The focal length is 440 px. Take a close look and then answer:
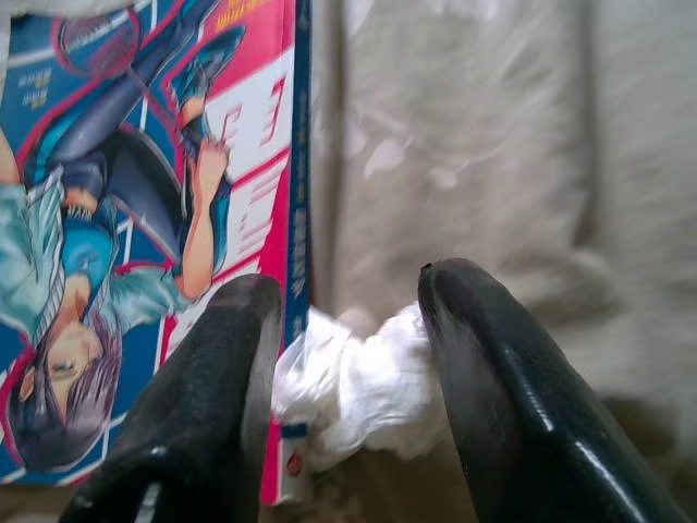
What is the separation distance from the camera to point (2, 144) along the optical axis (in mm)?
204

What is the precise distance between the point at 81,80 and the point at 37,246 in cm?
8.1

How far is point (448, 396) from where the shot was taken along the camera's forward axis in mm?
100

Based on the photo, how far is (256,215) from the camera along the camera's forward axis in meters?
0.16

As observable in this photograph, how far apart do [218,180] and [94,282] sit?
6.5cm

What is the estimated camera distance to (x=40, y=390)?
0.17 metres

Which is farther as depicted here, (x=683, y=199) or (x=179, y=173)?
(x=179, y=173)

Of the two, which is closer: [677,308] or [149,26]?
[677,308]

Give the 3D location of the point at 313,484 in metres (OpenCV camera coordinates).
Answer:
(-0.011, 0.071, 0.138)

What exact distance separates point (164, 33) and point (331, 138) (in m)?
0.10

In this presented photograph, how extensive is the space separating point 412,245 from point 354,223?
23 millimetres

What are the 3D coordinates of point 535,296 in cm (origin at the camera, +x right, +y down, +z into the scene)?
(5.7, 1.2, 13.3)

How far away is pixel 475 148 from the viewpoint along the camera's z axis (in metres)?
0.15

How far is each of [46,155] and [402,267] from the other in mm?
169

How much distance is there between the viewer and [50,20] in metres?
0.22

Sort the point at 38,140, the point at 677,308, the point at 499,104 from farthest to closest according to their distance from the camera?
1. the point at 38,140
2. the point at 499,104
3. the point at 677,308

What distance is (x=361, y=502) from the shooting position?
5.50 inches

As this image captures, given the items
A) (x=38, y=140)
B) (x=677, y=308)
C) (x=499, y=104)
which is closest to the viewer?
(x=677, y=308)

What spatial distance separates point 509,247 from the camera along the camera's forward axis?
0.457ft

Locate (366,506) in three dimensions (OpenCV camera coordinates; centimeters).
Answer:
(0.6, 7.9, 14.0)

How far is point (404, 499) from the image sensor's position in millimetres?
138

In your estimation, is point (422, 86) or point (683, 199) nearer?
point (683, 199)

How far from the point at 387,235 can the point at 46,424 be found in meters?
0.14
